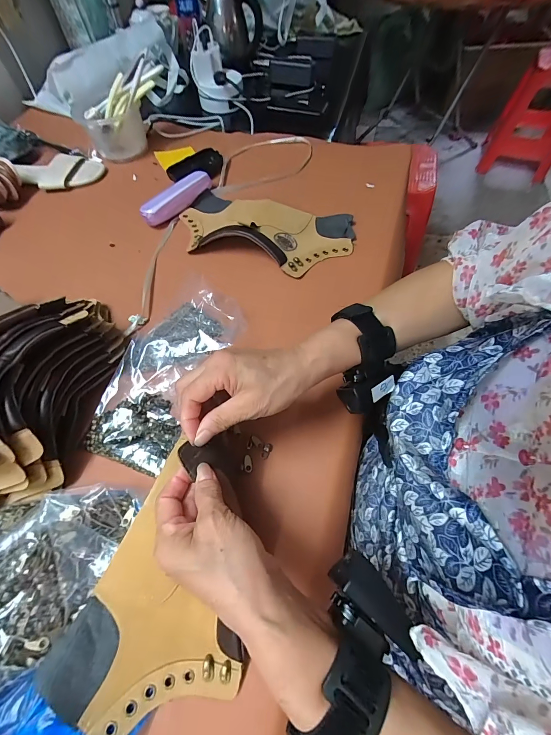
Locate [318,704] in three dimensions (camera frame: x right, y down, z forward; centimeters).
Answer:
(2.4, 18.8, 17.0)

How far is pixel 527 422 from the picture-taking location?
195 mm

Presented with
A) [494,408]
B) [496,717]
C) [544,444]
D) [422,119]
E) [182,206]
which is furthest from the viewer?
[422,119]

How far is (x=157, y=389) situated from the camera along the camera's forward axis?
39.5 centimetres

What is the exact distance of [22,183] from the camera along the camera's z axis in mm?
595

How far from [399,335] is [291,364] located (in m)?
0.111

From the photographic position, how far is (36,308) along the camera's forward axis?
325mm

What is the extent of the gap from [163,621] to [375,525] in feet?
0.717

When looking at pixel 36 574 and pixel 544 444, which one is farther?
pixel 36 574

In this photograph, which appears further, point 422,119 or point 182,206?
point 422,119

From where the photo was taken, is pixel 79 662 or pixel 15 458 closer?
pixel 79 662

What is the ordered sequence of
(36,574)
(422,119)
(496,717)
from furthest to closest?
(422,119) → (36,574) → (496,717)

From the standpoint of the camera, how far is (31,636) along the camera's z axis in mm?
260

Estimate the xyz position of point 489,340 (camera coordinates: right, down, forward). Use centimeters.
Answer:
(17.1, -2.2, 24.5)

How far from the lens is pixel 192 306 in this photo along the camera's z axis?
17.02 inches

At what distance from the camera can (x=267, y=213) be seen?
19.18 inches

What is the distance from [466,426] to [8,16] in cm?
123.1

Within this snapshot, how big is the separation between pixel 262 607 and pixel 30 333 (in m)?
0.337

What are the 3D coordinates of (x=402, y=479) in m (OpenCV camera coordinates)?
(0.105, 0.093, 0.254)

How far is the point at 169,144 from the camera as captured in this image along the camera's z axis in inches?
25.02

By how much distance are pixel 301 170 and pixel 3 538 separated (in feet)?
2.244

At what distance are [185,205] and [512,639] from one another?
0.641 m

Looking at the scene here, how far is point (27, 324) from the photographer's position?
0.323 meters
